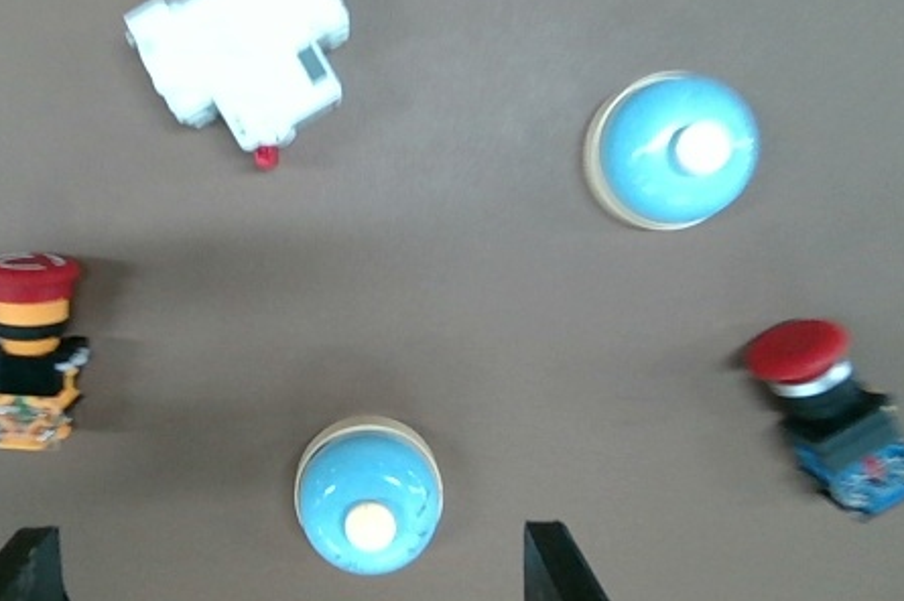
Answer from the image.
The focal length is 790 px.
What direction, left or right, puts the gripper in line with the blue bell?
Right.
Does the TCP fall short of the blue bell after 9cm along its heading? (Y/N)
Y.
